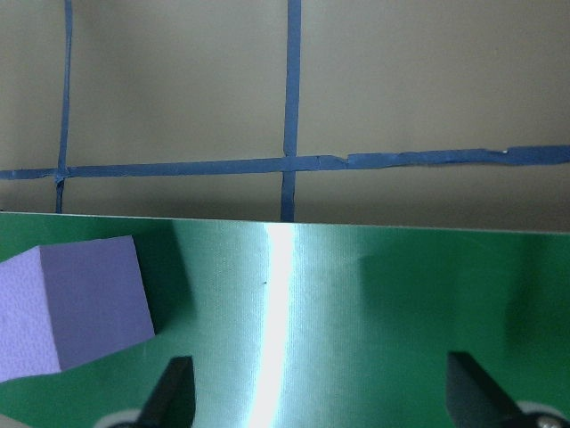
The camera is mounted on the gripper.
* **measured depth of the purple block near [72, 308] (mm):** 208
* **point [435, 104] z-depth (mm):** 241
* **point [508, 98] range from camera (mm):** 224
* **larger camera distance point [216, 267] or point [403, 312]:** point [216, 267]
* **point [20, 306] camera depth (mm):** 209
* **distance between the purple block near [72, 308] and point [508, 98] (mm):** 255
